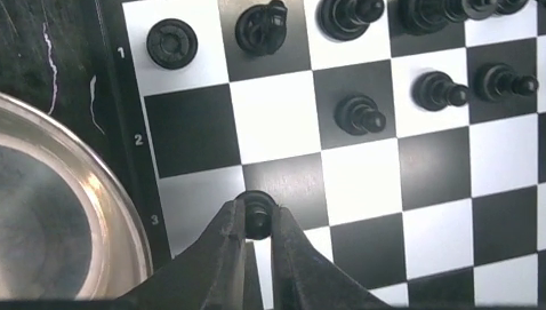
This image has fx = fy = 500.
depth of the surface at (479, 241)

Estimated at 21.7 cm.

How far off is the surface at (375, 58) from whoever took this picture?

Estimated at 19.1 cm.

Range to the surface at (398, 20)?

19.0 cm, roughly.

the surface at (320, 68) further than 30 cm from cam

Nope.

